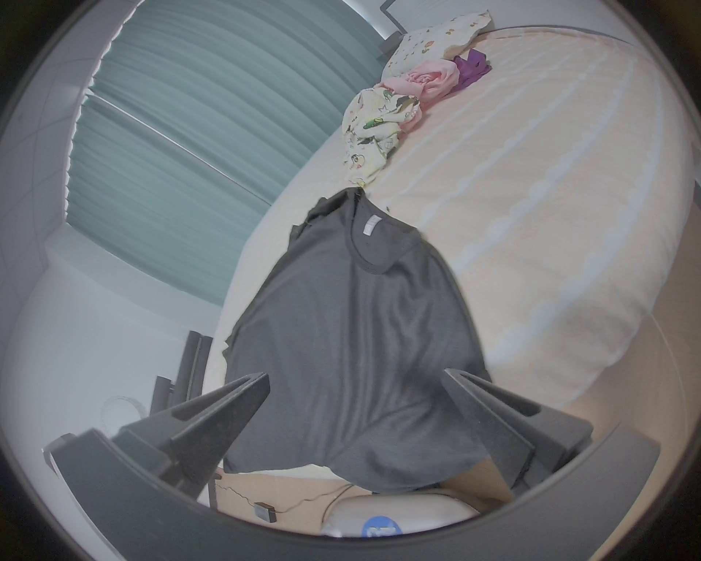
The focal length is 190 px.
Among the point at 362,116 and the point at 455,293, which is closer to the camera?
the point at 455,293

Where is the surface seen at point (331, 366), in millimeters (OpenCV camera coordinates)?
(-21, 97, 201)

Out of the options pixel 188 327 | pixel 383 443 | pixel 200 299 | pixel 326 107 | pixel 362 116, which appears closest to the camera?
pixel 383 443

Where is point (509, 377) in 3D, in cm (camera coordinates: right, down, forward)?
(10.5, 6.4, 9.4)

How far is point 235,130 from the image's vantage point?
3.592 ft

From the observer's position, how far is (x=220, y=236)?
172.1 cm

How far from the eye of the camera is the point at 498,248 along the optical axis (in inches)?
5.12

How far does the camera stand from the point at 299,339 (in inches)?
10.59

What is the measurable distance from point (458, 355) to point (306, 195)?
2.175 ft

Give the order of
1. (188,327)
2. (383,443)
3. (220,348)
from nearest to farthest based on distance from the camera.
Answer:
(383,443) → (220,348) → (188,327)

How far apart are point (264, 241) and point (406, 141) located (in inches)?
28.75

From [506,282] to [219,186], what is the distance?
199.9 centimetres

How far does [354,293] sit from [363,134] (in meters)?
0.33

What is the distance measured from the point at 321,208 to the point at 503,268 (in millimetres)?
349

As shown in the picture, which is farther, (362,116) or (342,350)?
(362,116)

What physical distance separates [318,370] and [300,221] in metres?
0.43

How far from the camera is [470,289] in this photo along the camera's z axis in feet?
0.45

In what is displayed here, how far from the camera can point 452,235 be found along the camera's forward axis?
0.547 ft

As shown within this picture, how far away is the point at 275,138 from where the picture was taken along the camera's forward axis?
4.043 ft

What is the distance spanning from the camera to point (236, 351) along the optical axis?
45.5cm

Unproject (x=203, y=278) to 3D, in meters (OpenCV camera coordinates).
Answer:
(-1.817, -0.027, 1.991)

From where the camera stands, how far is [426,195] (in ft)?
0.70
